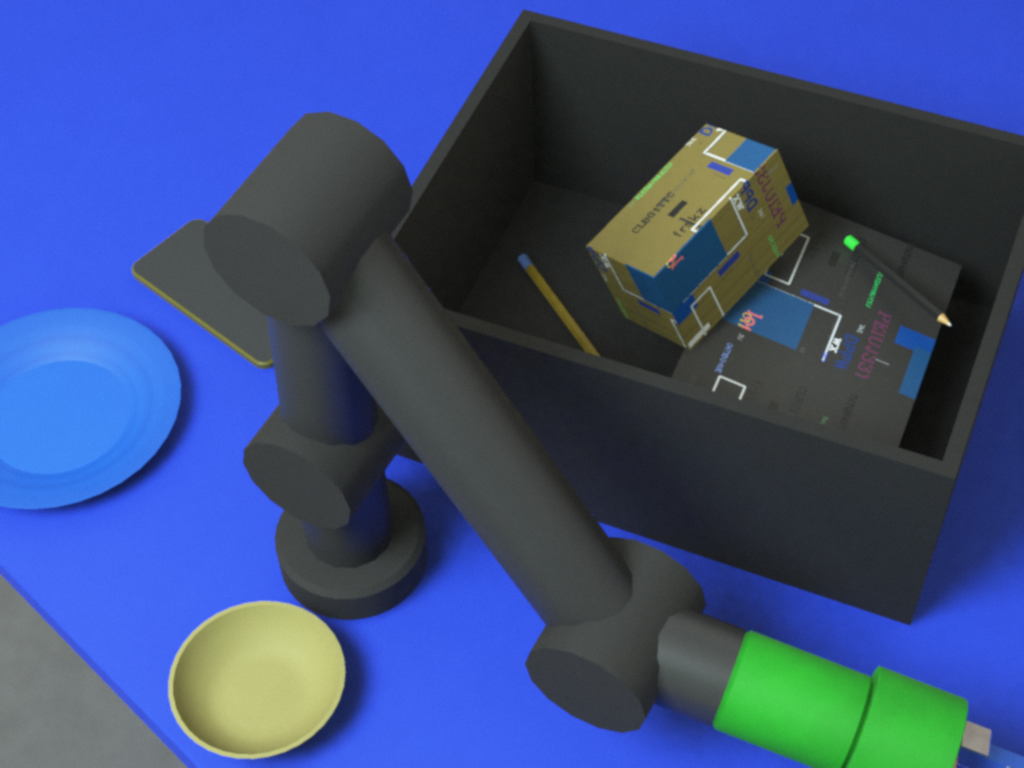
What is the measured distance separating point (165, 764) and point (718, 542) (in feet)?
3.359

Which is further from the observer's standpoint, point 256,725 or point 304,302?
point 256,725

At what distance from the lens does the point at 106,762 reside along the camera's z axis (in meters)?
1.973

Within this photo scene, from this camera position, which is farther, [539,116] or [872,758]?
[539,116]

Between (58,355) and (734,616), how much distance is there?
1.784 feet

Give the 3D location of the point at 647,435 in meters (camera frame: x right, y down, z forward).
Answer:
(0.087, 0.033, 1.101)

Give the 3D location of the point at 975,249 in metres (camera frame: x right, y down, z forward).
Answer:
(0.342, -0.099, 1.270)

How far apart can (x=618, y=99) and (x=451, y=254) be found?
0.580ft

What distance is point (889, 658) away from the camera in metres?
1.130

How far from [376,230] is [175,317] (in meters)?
0.468

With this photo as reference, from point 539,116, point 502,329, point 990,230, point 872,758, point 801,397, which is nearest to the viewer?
point 872,758

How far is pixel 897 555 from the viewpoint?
3.579ft

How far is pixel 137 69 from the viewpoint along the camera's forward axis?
150.9 cm

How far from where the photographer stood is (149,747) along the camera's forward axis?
1983mm

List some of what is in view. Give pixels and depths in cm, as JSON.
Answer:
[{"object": "plate", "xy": [80, 404], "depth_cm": 127.5}, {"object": "bowl", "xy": [256, 679], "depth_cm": 112.9}]

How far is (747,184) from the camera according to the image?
1.149m

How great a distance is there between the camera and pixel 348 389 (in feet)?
3.265

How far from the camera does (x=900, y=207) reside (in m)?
1.268
